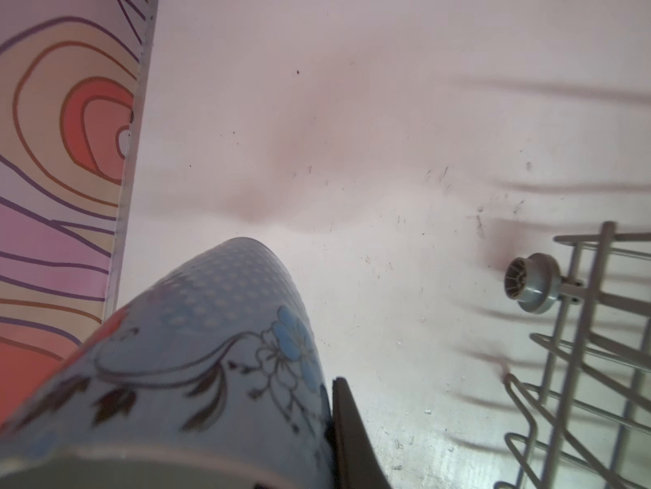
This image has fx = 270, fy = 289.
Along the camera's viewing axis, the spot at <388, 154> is 22 cm out.
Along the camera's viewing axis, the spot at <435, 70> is 21 cm out.
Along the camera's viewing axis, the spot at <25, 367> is 25 cm out.
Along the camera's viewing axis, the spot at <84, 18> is 25 cm out.
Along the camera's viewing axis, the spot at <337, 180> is 22 cm out.
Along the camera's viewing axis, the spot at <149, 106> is 25 cm out.
